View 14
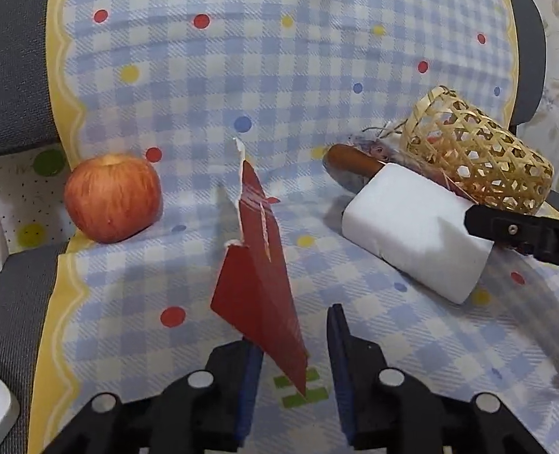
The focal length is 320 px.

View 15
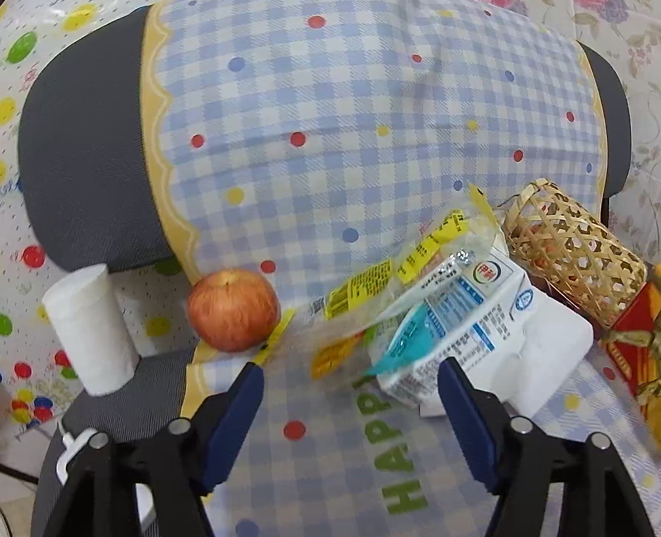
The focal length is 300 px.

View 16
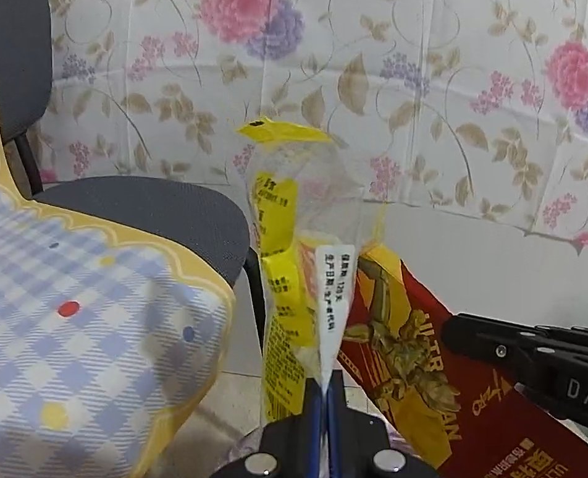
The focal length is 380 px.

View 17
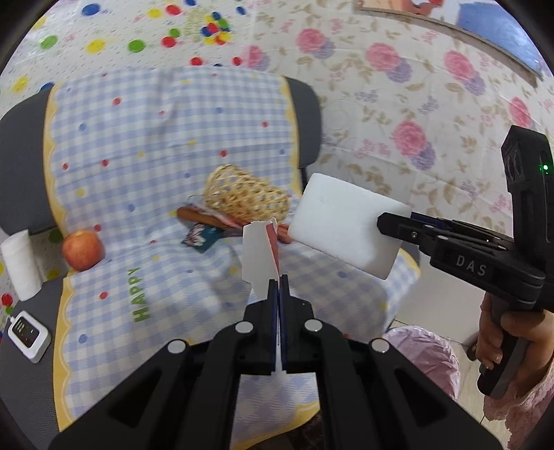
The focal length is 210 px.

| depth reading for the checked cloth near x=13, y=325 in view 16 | 7.6 in |
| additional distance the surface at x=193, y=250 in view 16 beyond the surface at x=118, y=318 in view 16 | 2.9 in |
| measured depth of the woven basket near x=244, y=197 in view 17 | 12.8 in |
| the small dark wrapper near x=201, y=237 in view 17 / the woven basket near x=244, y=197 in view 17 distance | 3.8 in |
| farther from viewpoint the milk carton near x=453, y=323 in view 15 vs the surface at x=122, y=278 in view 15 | the surface at x=122, y=278 in view 15 |
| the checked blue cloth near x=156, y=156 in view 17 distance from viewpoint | 13.0 in |
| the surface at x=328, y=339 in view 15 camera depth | 8.2 in |
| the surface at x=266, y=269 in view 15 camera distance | 11.5 in |
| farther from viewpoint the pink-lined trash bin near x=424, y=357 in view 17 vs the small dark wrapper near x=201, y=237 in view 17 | the pink-lined trash bin |
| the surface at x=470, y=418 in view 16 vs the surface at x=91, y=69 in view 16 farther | the surface at x=91, y=69 in view 16 |
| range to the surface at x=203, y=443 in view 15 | 2.6 in |
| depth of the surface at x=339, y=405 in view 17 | 1.6 in |
